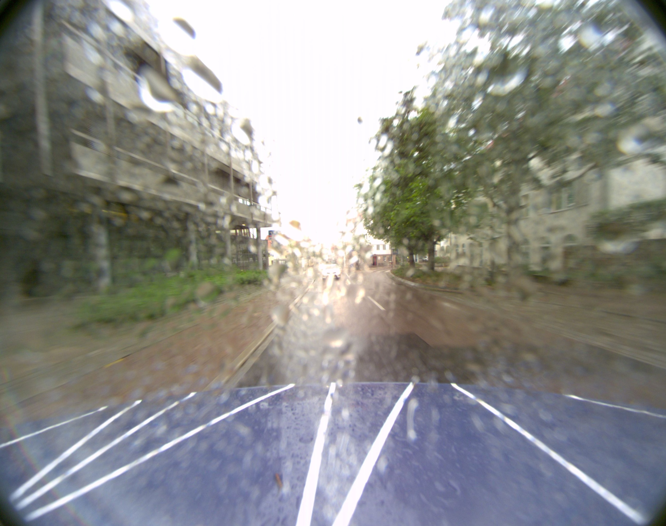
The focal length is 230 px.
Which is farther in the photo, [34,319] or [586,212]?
[586,212]

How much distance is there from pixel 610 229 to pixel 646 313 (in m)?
6.95

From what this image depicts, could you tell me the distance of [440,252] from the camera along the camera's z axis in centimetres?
4984

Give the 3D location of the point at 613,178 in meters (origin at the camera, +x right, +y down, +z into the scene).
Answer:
(12.97, -4.06, 10.85)

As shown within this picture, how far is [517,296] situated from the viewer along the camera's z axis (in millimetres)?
8457

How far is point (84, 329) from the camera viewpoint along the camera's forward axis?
4499 mm

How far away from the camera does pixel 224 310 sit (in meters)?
8.04

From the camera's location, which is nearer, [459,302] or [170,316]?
[170,316]

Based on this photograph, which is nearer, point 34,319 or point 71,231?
point 34,319

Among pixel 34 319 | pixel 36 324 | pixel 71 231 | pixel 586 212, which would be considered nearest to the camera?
pixel 36 324

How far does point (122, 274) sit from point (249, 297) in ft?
25.7

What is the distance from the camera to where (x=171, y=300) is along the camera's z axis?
19.7 ft

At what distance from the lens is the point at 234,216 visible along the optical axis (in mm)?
17639

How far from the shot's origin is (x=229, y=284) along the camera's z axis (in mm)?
9313

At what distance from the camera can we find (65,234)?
34.0 ft

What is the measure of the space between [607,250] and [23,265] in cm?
2481

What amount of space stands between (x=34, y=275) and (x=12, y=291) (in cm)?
114

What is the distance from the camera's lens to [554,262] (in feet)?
46.3

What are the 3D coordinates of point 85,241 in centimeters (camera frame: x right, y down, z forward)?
(-1178, -115, 1106)

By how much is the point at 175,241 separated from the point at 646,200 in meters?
25.7

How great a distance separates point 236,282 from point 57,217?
8.23 metres

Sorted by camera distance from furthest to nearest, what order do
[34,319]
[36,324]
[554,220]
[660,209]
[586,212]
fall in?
[554,220] > [586,212] > [660,209] > [34,319] > [36,324]

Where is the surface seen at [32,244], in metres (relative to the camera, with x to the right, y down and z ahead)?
(-12.22, -0.87, 9.46)
